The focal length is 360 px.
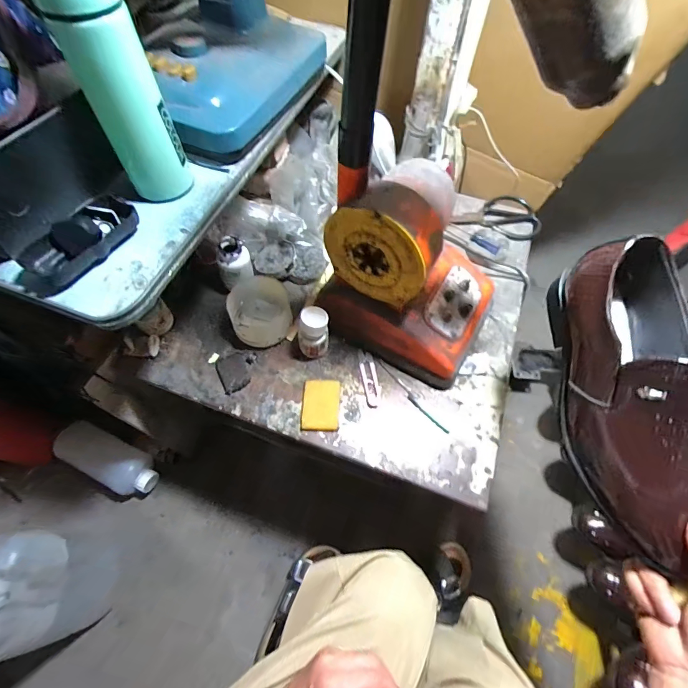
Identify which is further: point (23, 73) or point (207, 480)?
point (207, 480)

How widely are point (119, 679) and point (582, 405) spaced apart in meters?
0.885

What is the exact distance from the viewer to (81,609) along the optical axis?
0.670 metres

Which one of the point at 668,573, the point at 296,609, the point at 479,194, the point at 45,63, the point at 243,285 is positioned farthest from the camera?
the point at 479,194

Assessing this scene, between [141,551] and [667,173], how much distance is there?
7.240ft

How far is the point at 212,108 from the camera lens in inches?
17.13

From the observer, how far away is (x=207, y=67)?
44.2cm

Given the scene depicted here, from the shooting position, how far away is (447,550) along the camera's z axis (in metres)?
0.729

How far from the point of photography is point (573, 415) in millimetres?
331

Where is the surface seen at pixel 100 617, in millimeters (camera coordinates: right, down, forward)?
(-462, 517, 675)

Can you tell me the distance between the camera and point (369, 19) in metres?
0.262

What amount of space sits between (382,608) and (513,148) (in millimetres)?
812

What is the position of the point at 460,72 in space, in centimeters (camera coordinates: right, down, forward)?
(18.4, -42.8, 56.3)

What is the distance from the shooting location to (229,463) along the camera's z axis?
0.813 meters

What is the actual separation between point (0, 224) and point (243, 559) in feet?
2.336

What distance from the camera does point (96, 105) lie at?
0.325 meters

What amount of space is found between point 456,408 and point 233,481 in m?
0.557

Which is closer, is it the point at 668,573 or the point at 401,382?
the point at 668,573

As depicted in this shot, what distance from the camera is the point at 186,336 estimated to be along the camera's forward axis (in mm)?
551

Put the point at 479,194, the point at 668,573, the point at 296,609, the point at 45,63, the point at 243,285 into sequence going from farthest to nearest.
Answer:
the point at 479,194 → the point at 243,285 → the point at 296,609 → the point at 45,63 → the point at 668,573

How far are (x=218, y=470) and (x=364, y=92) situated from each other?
2.544 ft

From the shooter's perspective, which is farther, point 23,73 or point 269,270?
point 269,270

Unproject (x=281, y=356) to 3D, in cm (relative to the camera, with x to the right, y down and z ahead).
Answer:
(-9.5, 1.9, 54.4)
